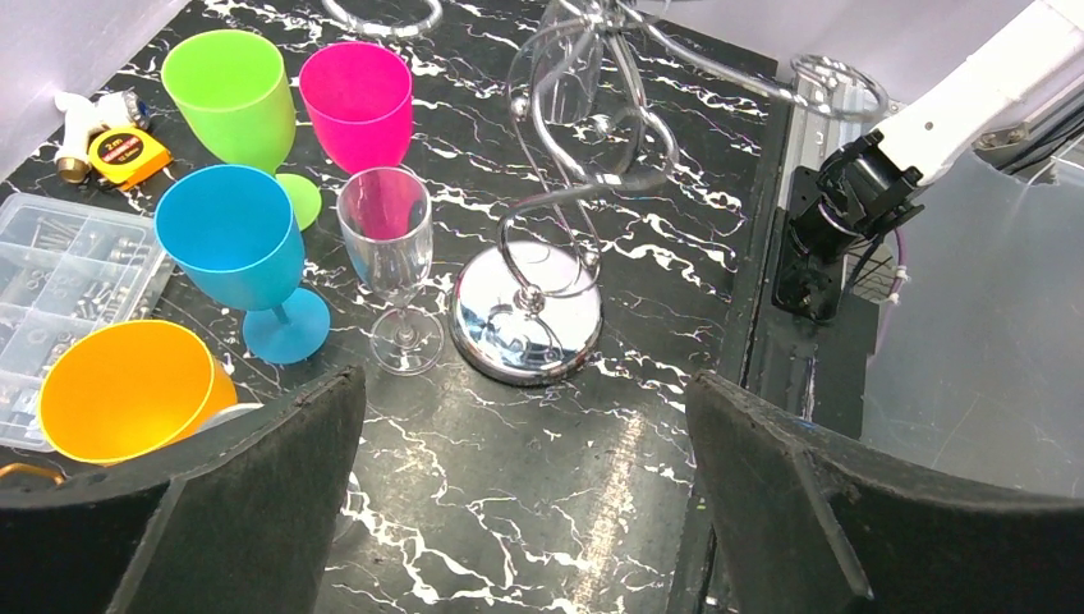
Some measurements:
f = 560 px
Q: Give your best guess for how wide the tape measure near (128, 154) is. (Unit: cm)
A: It's about 5.9 cm across.
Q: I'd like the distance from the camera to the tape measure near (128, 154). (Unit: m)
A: Maybe 0.529 m.
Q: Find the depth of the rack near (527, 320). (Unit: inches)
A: The camera is 20.0 in from the rack near (527, 320).
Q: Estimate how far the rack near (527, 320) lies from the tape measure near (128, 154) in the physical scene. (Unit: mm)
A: It comes to 419 mm.
